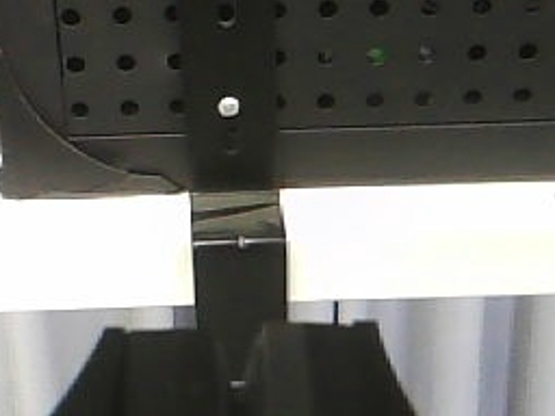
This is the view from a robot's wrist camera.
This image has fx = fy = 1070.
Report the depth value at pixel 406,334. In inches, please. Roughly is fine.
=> ~51 inches
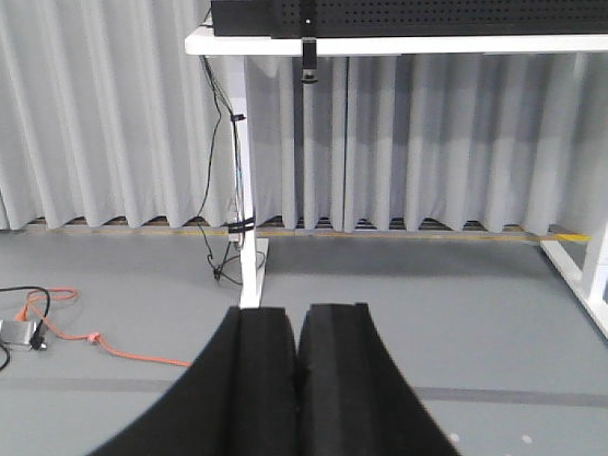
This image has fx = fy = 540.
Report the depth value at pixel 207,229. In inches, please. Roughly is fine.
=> ~83 inches
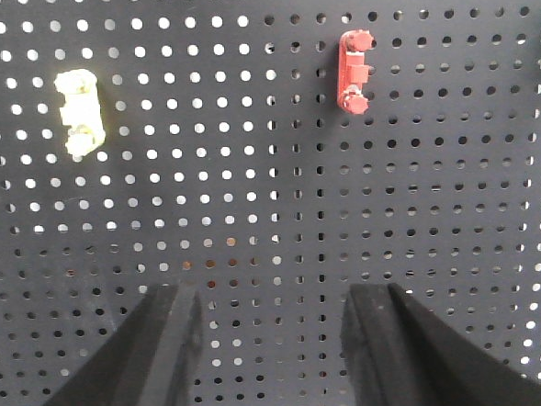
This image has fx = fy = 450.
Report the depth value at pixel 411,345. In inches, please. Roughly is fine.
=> ~4 inches
